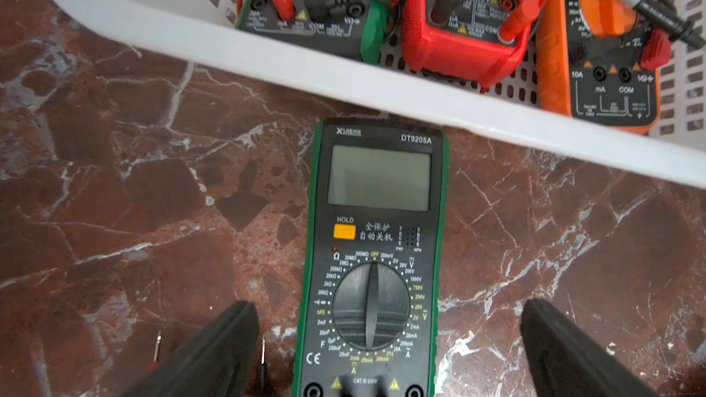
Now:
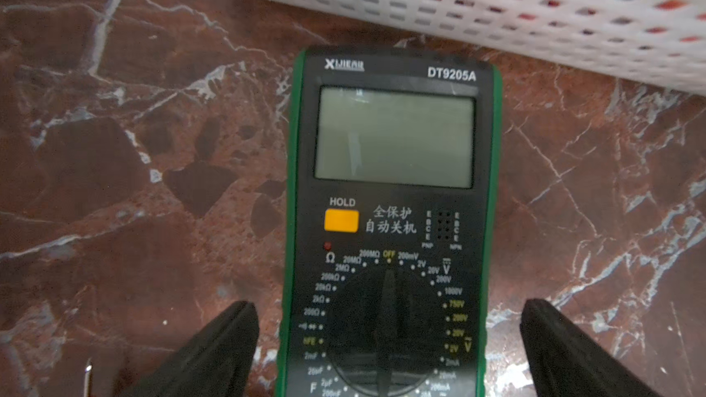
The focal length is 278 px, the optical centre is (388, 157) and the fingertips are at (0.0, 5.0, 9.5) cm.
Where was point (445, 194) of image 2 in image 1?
[411, 215]
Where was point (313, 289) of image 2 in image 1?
[324, 277]
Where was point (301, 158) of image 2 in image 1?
[319, 190]
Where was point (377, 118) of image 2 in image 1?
[368, 165]
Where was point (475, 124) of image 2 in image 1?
[431, 170]
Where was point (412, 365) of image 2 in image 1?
[388, 329]
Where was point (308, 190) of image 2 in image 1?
[322, 211]
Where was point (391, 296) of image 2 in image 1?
[376, 282]
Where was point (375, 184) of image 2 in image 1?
[366, 208]
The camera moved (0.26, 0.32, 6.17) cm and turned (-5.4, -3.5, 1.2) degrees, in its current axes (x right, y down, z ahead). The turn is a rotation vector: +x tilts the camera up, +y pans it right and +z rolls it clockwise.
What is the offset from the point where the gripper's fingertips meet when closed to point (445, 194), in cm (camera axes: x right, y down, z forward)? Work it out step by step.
Same point in image 1: (411, 215)
Lens distortion: small
With the camera's turn undone = (411, 215) rotated by (5.4, 3.5, -1.2) degrees = (429, 188)
Parallax in x = 429 − 445 = -16 px
Pixels from centre = 429 − 388 = 41 px
Depth = (focal length × move right − pixels from centre × move ahead) ÷ parallax = (278 × 0.26 − 41 × 6.17) ÷ (-16) = (72.28 − 252.97) ÷ (-16) = -180.69 ÷ (-16) = 11.3 cm
Right of the camera = (x − centre x) × depth ÷ focal length = (445 − 388) × 11.3 ÷ 278 = 2.3 cm
Down from the camera = (y − centre y) × depth ÷ focal length = (194 − 157) × 11.3 ÷ 278 = 1.5 cm
From the fingertips = (right, down, depth) − fingertips = (2.3, 1.5, 11.3) − (0.0, 5.0, 9.5) = (2.3, -3.5, 1.8) cm
Between the fingers? no
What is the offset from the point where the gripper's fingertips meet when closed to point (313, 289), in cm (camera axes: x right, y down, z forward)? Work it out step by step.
Same point in image 1: (324, 277)
Lens distortion: small, but non-square pixels can throw off triangulation
Estimated depth ≈ 10.2 cm
Right of the camera ≈ -2.8 cm
Down from the camera ≈ 4.6 cm
From the fingertips = (right, down, depth) − fingertips = (-2.8, 4.6, 10.2) − (0.0, 5.0, 9.5) = (-2.8, -0.4, 0.7) cm
Between the fingers? maybe
